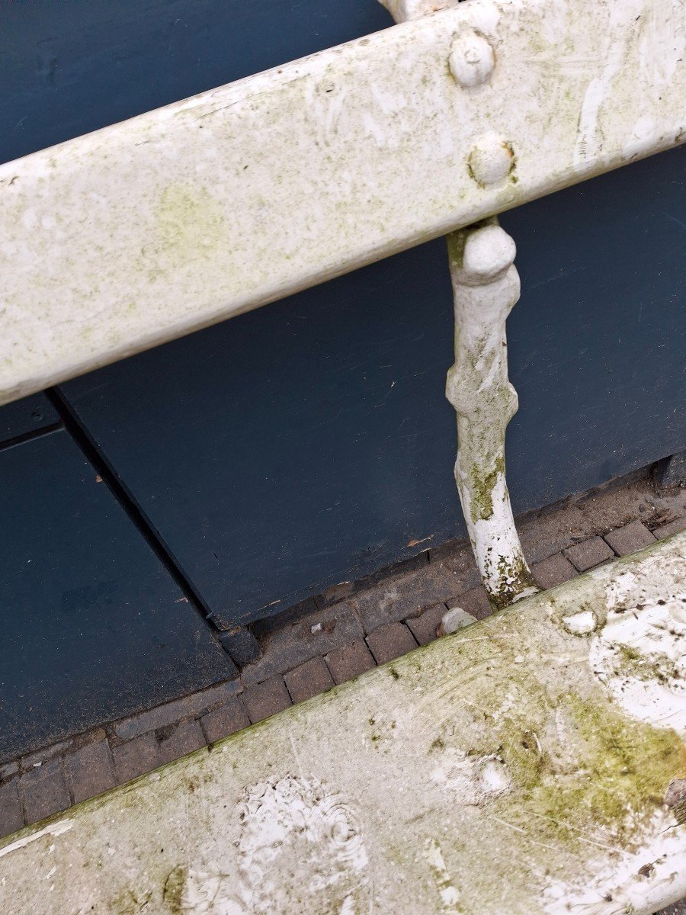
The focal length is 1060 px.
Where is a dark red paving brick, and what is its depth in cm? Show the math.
Location: (303, 640)
Edges: (242, 674), (355, 614)
Span in the image = sqrt((355 - 242)**2 + (674 - 614)**2) = 128 px
True span ~ 18.0 cm
Depth = focal length * true span / span in the image = 1060 * 18.0 / 128 = 149.1 cm
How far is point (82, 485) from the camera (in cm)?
108.9
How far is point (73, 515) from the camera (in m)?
1.114
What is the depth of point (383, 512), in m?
1.365
